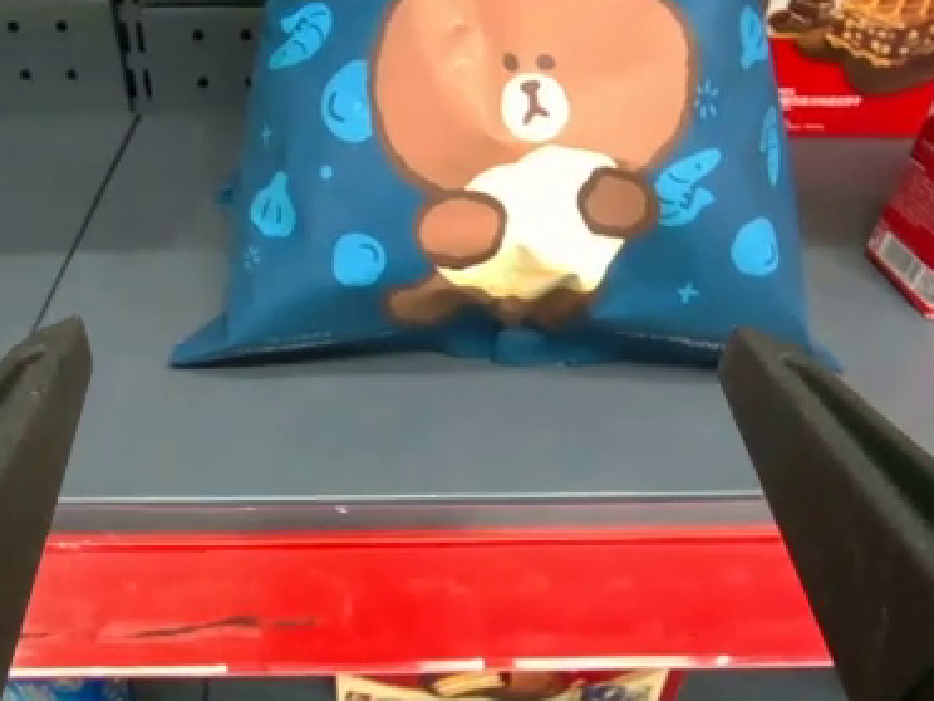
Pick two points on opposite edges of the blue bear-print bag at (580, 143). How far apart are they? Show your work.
Real size ≈ 16.3 cm
Endpoints: (244, 143), (784, 143)
Size in pixels = 784 - 244 = 540 px
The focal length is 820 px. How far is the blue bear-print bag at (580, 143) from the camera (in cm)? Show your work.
Distance from the camera = focal length × real size / size in pixels = 820 × 16.3 / 540 = 24.8 cm
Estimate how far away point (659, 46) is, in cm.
22.6
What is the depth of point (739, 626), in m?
0.229
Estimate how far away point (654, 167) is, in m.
0.228
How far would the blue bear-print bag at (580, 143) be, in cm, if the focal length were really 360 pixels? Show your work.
Distance from the camera = focal length × real size / size in pixels = 360 × 16.3 / 540 = 10.9 cm
